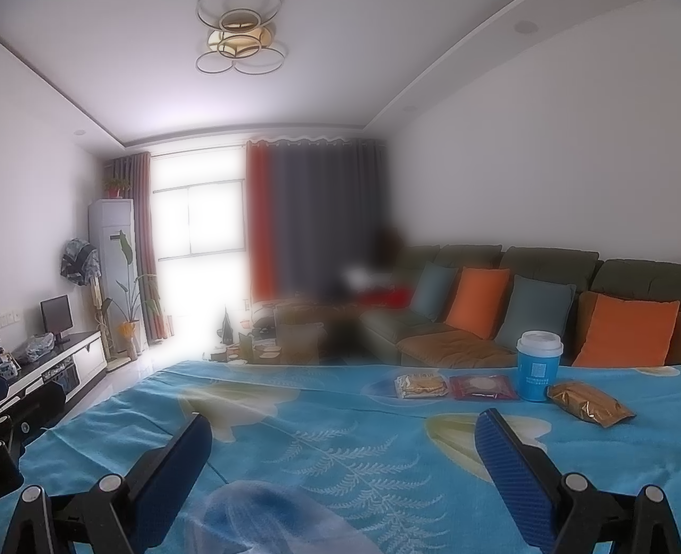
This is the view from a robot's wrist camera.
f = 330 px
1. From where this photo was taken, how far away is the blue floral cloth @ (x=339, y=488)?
21.0 cm
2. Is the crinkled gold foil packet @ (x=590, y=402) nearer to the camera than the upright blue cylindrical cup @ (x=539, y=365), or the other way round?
The crinkled gold foil packet
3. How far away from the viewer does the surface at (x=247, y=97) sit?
260.9 cm
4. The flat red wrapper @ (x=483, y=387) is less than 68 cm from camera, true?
Yep
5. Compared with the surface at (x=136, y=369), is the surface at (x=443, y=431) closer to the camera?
Yep
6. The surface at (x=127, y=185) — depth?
306.5 cm
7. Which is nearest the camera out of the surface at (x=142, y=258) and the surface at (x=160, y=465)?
The surface at (x=160, y=465)
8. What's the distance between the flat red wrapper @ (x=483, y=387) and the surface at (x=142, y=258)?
380.6 cm
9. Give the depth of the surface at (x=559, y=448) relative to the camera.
21.5 cm
